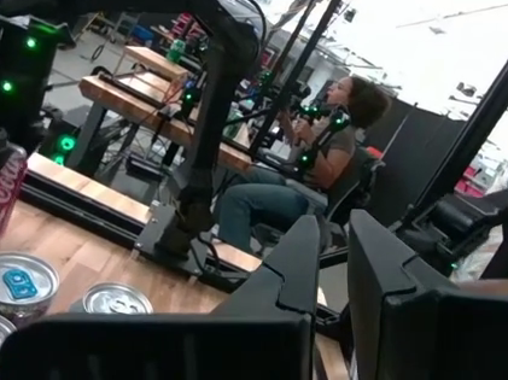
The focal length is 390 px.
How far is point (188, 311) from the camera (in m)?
0.608
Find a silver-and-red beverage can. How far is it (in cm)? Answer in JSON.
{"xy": [3, 192], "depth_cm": 47.5}
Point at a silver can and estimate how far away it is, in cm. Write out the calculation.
Pixel: (109, 297)
Edge pixels: (83, 297), (148, 299)
Span in pixels = √((148 - 83)² + (299 - 297)²) = 65 px
True span ≈ 5.2 cm
Distance from the camera = focal length × true span / span in pixels = 390 × 5.2 / 65 = 31.2 cm
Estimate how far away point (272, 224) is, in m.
2.032
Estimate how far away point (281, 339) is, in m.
0.035
